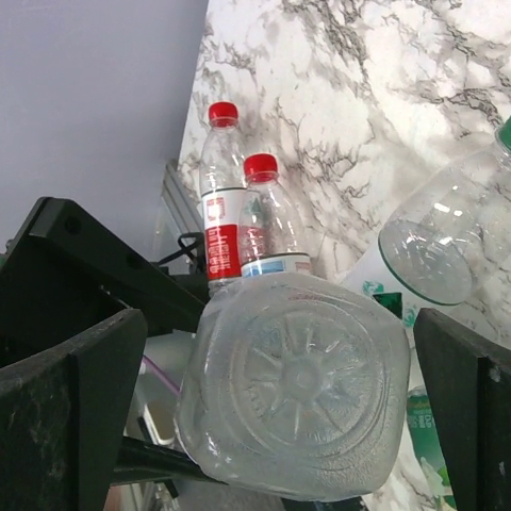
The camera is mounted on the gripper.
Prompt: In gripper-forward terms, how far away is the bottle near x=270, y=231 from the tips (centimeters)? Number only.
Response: 22.7

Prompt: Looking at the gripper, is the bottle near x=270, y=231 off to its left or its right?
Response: left

